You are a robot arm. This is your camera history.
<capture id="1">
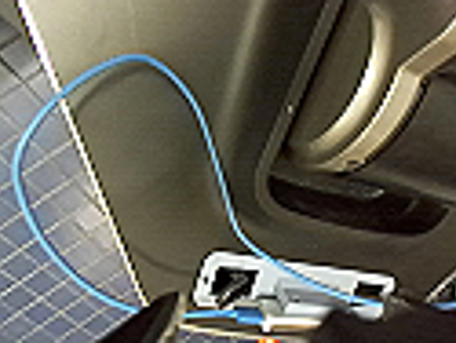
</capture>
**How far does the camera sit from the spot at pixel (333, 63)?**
The estimated depth of the spot at pixel (333, 63) from the camera is 8.1 inches.

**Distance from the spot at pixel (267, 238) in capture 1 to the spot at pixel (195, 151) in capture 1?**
Straight-line distance, the spot at pixel (195, 151) in capture 1 to the spot at pixel (267, 238) in capture 1: 4.1 inches.

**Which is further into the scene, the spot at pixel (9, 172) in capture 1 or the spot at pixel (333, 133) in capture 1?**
Looking at the spot at pixel (9, 172) in capture 1 and the spot at pixel (333, 133) in capture 1, the one further back is the spot at pixel (9, 172) in capture 1.

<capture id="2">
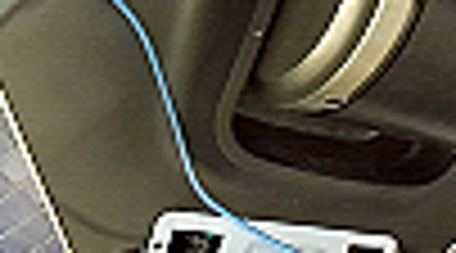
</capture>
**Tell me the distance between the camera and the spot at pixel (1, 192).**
The distance between the lens and the spot at pixel (1, 192) is 23.2 inches.

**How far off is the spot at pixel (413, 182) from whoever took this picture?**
The distance between the camera and the spot at pixel (413, 182) comes out to 12.8 inches.

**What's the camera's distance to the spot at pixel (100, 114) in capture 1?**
The spot at pixel (100, 114) in capture 1 sits 8.5 inches from the camera.

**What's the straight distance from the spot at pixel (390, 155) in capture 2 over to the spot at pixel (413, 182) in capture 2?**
In the real scene, the spot at pixel (390, 155) in capture 2 and the spot at pixel (413, 182) in capture 2 are separated by 1.4 inches, point to point.

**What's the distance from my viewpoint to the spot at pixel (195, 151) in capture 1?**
Relative to the camera, the spot at pixel (195, 151) in capture 1 sits at a depth of 9.6 inches.

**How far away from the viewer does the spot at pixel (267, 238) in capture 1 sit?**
The spot at pixel (267, 238) in capture 1 is at a depth of 11.2 inches.

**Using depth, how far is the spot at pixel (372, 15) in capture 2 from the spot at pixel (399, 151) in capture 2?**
The segment joining the spot at pixel (372, 15) in capture 2 and the spot at pixel (399, 151) in capture 2 has a length of 8.4 inches.

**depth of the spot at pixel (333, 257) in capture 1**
From where the picture was taken, the spot at pixel (333, 257) in capture 1 is about 12.4 inches away.

